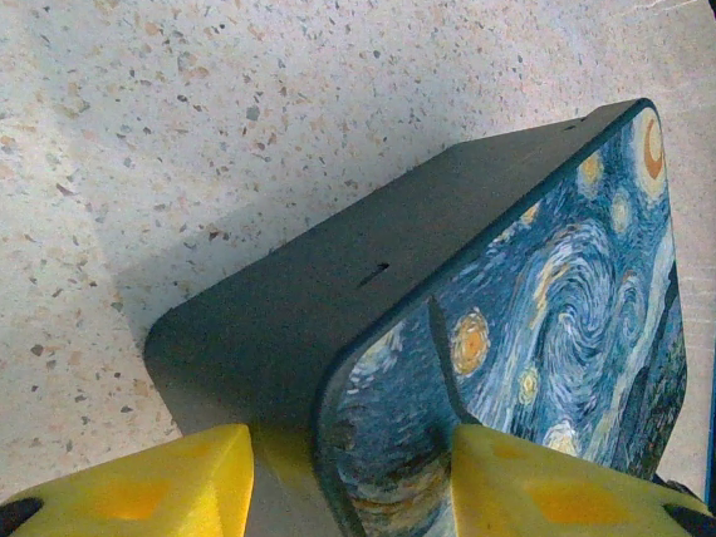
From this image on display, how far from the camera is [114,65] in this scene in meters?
0.119

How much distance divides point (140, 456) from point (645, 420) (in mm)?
166

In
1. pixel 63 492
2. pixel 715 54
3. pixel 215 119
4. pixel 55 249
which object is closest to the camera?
pixel 63 492

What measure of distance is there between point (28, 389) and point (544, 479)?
0.354 ft

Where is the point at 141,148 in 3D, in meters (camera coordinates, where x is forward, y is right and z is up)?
(0.124, -0.056, 0.031)

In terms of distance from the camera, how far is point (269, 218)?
0.151 metres

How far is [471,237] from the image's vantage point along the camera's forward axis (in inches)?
3.92

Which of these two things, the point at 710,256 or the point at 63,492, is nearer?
the point at 63,492

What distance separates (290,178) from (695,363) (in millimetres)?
539

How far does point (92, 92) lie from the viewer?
11.6 cm

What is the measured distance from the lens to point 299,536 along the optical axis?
9.4cm

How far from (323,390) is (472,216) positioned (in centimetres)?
5.8

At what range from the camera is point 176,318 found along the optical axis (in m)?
0.122

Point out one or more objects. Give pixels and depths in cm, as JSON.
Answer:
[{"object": "tin", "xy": [317, 299], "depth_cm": 9.9}]

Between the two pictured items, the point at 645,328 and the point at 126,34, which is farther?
the point at 645,328

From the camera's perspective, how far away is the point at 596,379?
0.454ft

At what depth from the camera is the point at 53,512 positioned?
59 mm

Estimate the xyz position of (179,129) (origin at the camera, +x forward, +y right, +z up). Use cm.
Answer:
(13.1, -4.9, 3.8)
